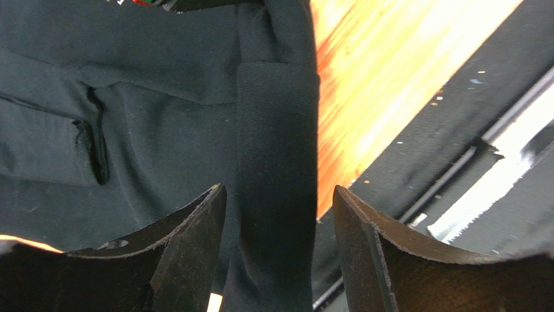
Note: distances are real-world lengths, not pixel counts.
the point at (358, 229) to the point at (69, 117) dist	0.229 m
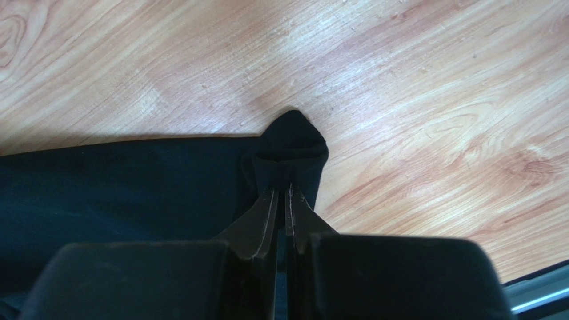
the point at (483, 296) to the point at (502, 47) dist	0.191 m
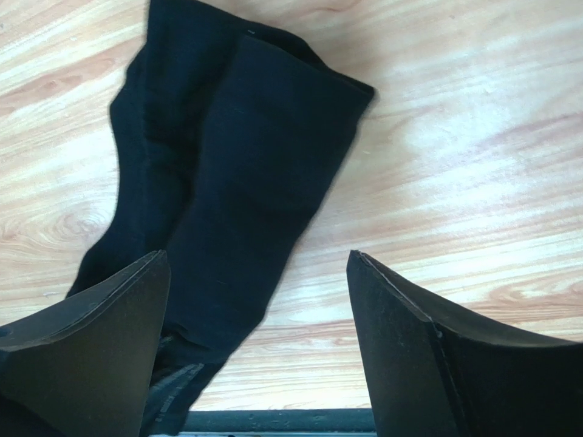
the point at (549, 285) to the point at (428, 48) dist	0.144 m
